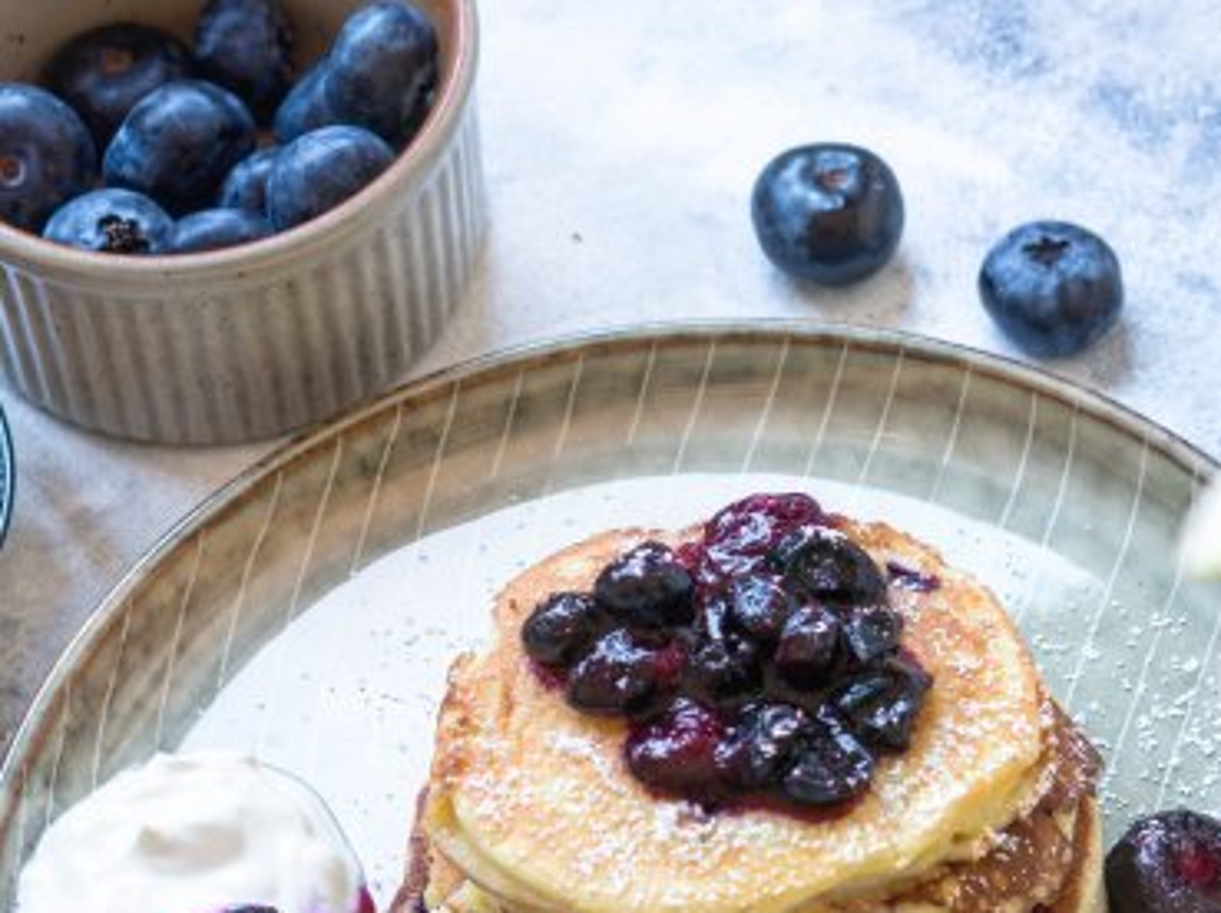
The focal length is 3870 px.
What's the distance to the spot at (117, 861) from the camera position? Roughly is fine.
Depth: 47 cm.
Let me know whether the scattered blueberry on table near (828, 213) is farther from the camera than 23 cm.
Yes.
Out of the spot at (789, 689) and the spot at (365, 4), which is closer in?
That's the spot at (789, 689).
